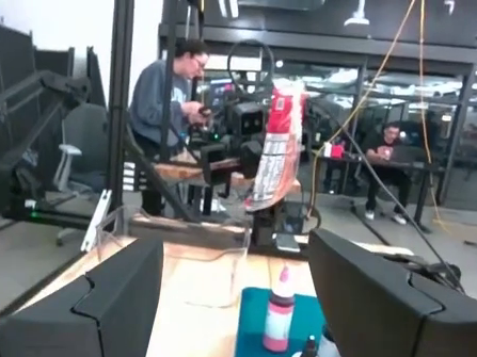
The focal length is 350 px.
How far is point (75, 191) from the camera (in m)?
2.749
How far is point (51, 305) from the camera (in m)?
0.061
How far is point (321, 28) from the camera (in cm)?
428.1
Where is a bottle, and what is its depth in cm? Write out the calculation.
Location: (282, 296)
Edge pixels: (274, 351), (287, 265)
Apparent size = sqrt((287 - 274)^2 + (351 - 265)^2) = 87 px
Actual size ≈ 11.4 cm
Distance from the camera = focal length * actual size / apparent size = 350 * 11.4 / 87 = 45.9 cm
